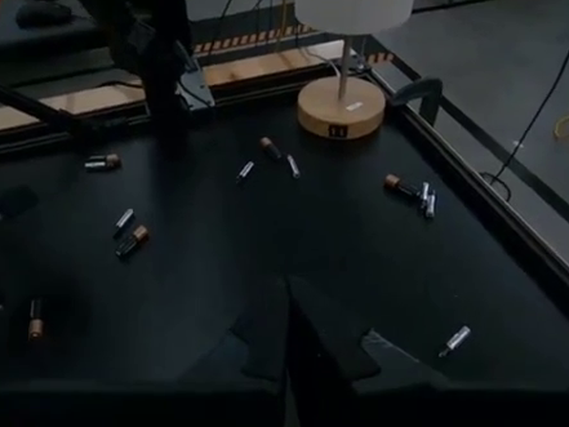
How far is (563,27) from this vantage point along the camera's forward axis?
9.424 feet

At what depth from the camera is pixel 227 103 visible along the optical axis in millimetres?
737

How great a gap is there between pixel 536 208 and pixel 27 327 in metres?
1.817

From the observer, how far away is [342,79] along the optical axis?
677 millimetres

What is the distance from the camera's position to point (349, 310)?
46.8 centimetres

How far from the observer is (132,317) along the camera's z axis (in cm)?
45.5

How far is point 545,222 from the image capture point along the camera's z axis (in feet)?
5.549

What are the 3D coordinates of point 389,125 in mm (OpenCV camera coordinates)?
(166, -142, 703)

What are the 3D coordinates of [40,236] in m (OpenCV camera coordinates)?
(-0.329, 0.031, 0.534)

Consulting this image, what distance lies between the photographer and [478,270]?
0.507 m

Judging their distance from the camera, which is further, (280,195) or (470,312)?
(280,195)

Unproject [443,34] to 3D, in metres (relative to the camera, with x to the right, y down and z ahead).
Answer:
(1.022, -1.167, 2.861)

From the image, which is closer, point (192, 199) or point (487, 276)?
point (487, 276)

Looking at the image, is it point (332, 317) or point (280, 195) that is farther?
point (280, 195)

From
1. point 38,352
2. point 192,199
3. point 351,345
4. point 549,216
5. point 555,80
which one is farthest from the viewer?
point 555,80

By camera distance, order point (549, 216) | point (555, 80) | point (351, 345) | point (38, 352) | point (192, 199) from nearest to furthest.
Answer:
point (351, 345) → point (38, 352) → point (192, 199) → point (549, 216) → point (555, 80)

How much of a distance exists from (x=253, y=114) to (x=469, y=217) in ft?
1.239

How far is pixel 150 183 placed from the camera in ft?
1.988

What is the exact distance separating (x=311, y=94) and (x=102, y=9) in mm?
339

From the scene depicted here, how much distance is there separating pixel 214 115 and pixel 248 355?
2.296ft

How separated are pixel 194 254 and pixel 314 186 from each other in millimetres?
198

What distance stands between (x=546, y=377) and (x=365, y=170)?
32.7 centimetres

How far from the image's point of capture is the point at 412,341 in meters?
0.444
